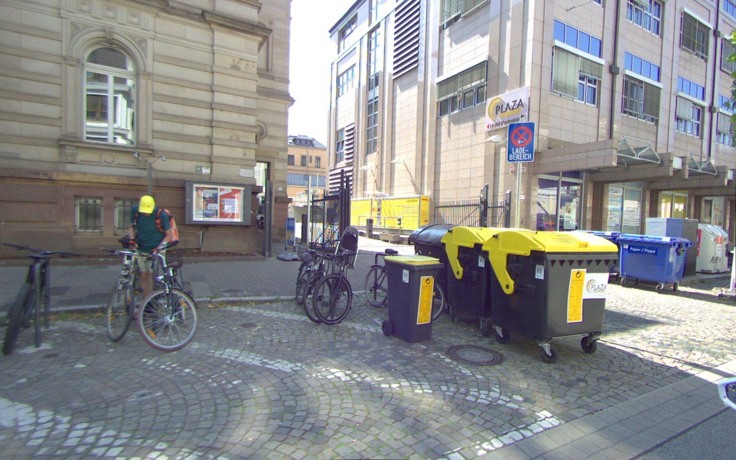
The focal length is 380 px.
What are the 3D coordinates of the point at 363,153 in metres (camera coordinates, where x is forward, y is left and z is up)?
(27.46, 0.57, 5.56)

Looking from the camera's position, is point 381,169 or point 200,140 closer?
point 200,140

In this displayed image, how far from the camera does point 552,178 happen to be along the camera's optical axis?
59.2 feet

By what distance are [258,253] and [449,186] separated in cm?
1184

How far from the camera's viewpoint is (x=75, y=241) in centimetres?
953

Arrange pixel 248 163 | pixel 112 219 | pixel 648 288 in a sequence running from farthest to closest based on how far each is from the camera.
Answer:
pixel 248 163, pixel 112 219, pixel 648 288

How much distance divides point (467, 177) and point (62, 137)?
49.8ft

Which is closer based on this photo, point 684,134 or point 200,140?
point 200,140

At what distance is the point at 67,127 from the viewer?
9347 millimetres

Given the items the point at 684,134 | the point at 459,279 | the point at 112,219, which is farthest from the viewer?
the point at 684,134

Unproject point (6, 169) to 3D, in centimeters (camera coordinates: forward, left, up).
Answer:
(873, 843, 140)

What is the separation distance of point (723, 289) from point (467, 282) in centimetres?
776

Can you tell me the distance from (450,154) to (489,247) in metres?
15.2

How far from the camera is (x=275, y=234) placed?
17.4 meters

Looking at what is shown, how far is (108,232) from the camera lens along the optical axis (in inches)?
389

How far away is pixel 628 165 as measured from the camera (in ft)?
54.0

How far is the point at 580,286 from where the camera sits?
4527mm

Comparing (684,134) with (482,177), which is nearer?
(482,177)

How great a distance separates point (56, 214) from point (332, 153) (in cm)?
2397

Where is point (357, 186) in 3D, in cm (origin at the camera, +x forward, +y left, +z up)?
(2801, 100, 328)

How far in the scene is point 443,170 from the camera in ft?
64.7

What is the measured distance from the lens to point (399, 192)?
920 inches

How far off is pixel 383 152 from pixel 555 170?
10742mm
